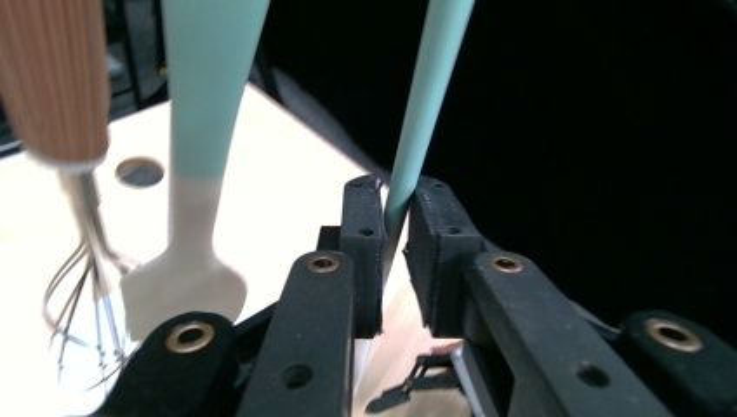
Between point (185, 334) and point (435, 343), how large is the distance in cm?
43.2

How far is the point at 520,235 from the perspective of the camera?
1.280m

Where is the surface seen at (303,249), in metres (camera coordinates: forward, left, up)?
(0.465, 0.080, -0.050)

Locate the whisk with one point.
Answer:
(82, 287)

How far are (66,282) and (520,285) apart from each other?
1.345 feet

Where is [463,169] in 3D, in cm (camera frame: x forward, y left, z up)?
(127.0, -31.8, 13.2)

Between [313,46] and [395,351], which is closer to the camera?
[395,351]

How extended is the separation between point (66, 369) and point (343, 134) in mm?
1308

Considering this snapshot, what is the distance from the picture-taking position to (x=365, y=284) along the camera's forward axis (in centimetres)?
8.6

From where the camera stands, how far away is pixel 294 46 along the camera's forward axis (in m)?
1.432

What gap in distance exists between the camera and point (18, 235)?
1.148 ft

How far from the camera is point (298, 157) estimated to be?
562 millimetres

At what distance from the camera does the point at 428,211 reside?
93 mm

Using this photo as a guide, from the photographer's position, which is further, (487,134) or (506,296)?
(487,134)

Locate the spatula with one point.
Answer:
[195,216]

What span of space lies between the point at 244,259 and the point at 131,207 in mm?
134

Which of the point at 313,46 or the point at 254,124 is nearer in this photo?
the point at 254,124

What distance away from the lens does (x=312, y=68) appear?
1.443 metres

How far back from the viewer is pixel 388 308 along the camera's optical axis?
0.460 meters
